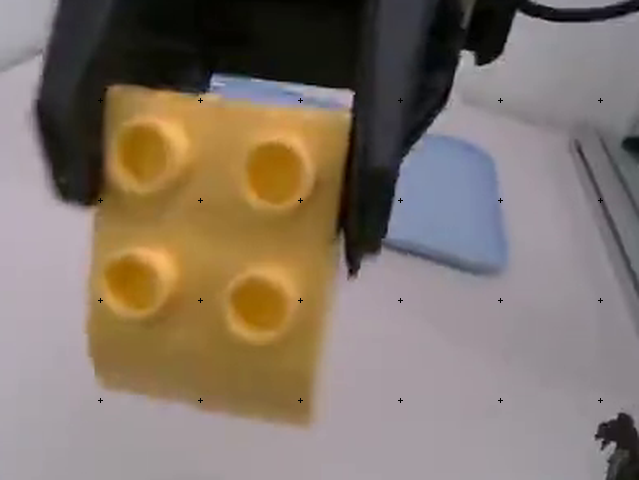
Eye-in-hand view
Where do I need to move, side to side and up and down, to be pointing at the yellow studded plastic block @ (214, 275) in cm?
1.0cm left, then 3.6cm up
